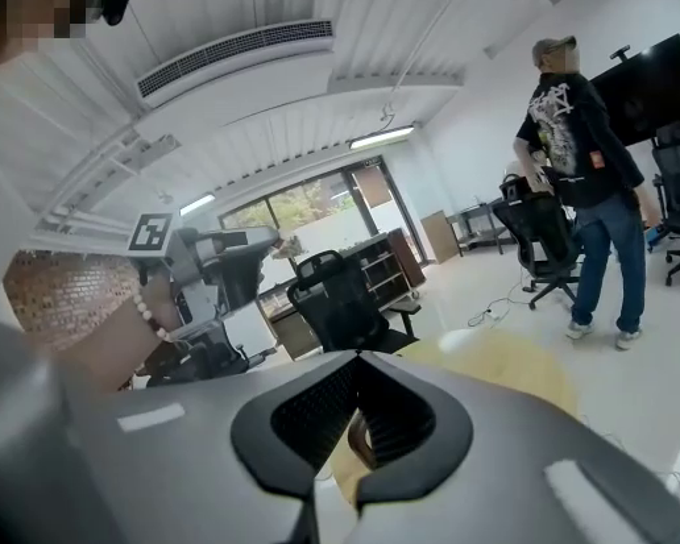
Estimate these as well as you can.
The point at [457, 154] sits 2.84 m from the camera.
The point at [455, 179] has a depth from the camera of 3.16 m.
In camera coordinates, the point at [356, 162] has a depth of 3.87 m.
Relative to the camera, the point at [482, 175] sits at a depth of 2.57 m.
